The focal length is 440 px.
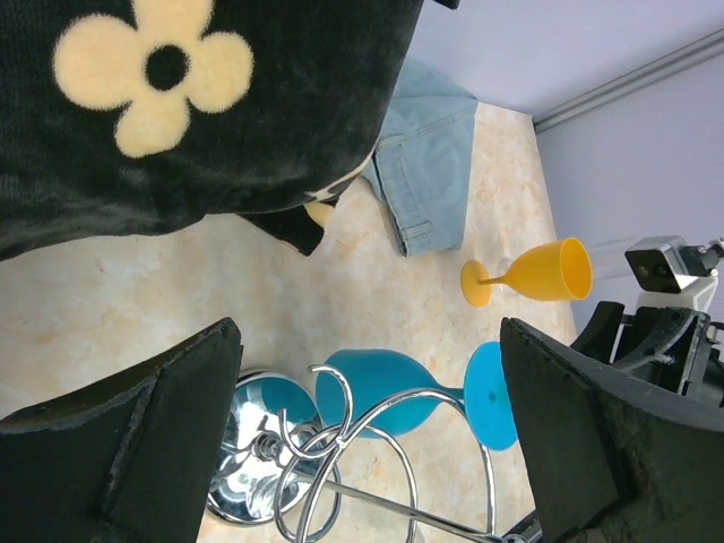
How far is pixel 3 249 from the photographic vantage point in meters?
0.283

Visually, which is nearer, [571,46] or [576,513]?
[576,513]

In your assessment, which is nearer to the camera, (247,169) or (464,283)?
(247,169)

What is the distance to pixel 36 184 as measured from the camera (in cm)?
24.2

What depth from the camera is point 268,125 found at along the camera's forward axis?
1.016 ft

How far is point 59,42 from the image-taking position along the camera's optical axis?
0.655ft

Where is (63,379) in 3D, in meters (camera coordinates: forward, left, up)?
(0.351, 0.244, -0.086)

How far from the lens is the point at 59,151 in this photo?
0.234 metres

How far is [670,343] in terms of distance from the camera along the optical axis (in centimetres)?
30.1

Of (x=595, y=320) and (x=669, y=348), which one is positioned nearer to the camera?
(x=669, y=348)

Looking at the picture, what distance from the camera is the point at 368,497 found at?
0.284 metres

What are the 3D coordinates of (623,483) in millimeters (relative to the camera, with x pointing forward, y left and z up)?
(76, -44, -37)

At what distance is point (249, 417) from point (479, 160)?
0.572 meters

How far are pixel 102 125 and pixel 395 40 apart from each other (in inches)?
8.79

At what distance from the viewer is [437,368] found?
2.036ft

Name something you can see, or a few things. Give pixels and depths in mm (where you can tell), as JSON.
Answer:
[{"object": "blue glass", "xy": [390, 391]}, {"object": "pale blue denim cloth", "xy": [432, 158], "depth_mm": 647}, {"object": "rack", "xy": [360, 456], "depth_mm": 517}]

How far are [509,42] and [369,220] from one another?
1.132 ft

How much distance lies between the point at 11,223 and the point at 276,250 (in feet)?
0.848
